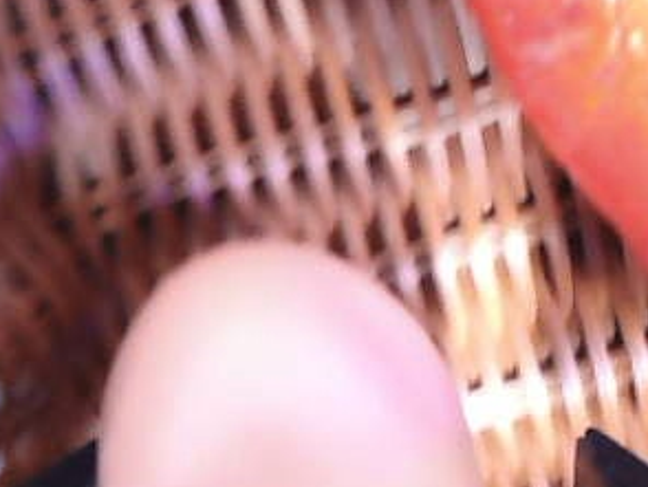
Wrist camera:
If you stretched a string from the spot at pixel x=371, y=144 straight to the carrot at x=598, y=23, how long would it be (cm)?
3.9 cm
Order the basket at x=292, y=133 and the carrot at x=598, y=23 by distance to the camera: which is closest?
The carrot
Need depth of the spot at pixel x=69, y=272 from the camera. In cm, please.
14.1 cm
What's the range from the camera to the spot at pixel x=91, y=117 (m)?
0.135 m
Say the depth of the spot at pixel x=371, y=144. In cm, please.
13.6 cm
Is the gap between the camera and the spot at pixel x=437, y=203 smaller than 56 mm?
No
